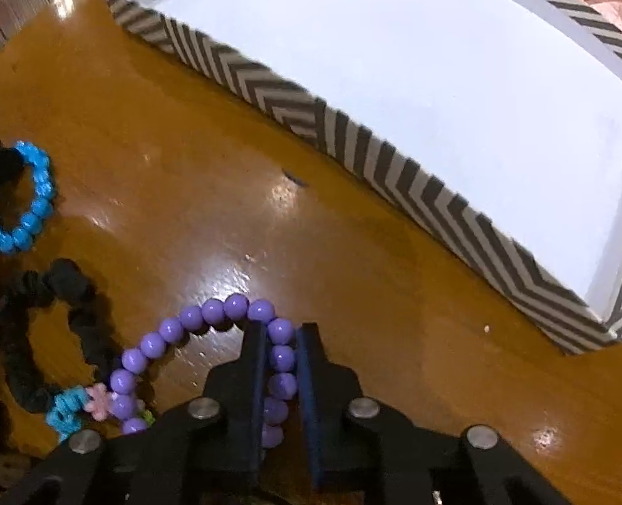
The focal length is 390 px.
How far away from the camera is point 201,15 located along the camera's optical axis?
204mm

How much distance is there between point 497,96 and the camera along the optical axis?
182 mm

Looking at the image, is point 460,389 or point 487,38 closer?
point 460,389

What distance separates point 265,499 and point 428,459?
7.1 centimetres

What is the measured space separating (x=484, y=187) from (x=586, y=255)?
0.064 meters

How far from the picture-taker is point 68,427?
11.3 centimetres

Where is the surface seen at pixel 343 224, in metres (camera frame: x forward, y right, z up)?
(0.157, 0.013, 0.011)

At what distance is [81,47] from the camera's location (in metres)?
0.204

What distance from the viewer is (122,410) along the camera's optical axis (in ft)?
0.377

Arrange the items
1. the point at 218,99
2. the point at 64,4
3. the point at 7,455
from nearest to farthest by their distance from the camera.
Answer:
the point at 7,455, the point at 218,99, the point at 64,4

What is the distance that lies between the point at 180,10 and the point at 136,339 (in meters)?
0.208

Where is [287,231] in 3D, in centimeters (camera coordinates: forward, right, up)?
(15.5, -1.0, 0.9)

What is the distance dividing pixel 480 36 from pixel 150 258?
9.15 inches

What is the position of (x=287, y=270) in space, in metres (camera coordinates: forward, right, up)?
(0.149, -0.009, -0.007)

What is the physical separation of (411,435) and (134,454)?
0.053 m

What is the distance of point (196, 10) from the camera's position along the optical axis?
206 mm

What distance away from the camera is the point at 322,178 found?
6.47 inches

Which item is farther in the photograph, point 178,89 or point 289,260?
point 178,89

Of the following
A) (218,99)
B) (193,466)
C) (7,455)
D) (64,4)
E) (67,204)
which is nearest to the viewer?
(193,466)

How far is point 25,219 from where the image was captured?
0.146 m

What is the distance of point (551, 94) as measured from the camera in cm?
18.6

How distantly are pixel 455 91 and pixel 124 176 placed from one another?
0.174 metres

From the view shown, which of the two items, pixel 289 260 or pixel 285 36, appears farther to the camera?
pixel 285 36
